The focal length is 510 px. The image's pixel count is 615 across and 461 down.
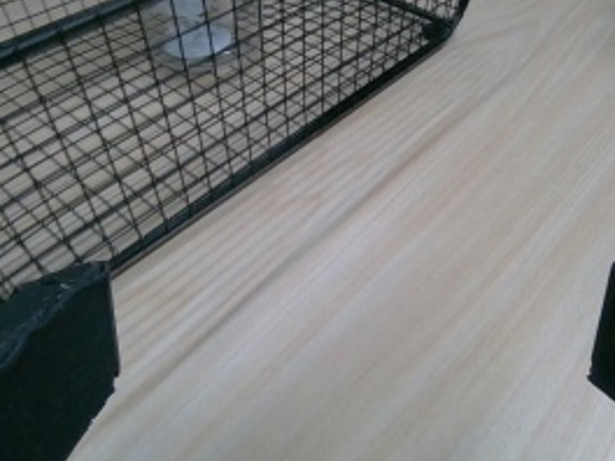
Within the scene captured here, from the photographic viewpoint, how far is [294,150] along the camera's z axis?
277 millimetres

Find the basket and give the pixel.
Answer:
(50, 143)

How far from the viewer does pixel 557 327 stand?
8.01 inches

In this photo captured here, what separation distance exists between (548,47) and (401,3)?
108 millimetres

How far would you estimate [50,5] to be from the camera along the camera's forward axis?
0.382m

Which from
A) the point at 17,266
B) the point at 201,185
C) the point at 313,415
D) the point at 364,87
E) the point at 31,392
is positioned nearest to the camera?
the point at 31,392

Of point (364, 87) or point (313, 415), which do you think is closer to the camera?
point (313, 415)

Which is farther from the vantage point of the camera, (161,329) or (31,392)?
(161,329)

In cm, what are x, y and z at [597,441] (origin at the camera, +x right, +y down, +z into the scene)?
(10.2, 7.4, 17.3)

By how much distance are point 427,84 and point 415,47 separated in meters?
0.041

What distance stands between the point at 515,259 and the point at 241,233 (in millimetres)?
126

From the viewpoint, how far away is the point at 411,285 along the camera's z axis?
21.8cm

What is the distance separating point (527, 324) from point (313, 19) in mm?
263

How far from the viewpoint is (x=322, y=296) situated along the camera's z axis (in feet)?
0.703

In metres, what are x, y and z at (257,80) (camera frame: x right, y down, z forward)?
(-0.031, -0.093, 0.317)

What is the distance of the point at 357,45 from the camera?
1.129ft

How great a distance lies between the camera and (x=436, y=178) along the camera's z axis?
26.3 cm

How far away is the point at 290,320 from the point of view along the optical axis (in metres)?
0.206
